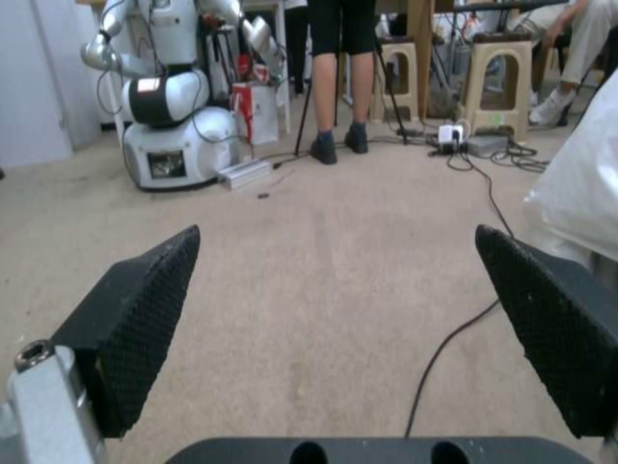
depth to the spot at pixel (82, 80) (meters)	2.038
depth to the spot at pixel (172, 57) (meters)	1.384
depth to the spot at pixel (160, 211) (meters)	1.280
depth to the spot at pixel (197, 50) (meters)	1.441
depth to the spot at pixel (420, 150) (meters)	1.724
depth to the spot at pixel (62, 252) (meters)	1.069
